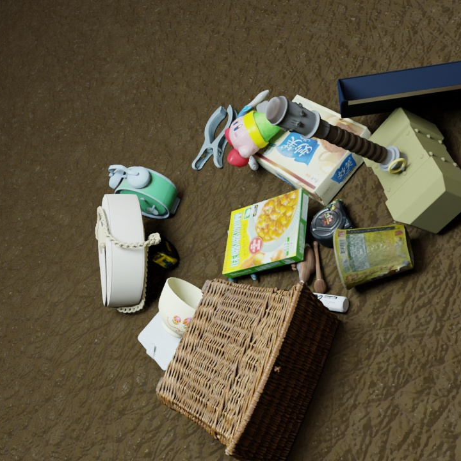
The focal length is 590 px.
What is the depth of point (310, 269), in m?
0.970
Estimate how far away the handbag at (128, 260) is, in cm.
116.5
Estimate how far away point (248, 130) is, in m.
1.074
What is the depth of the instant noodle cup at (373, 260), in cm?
90.7
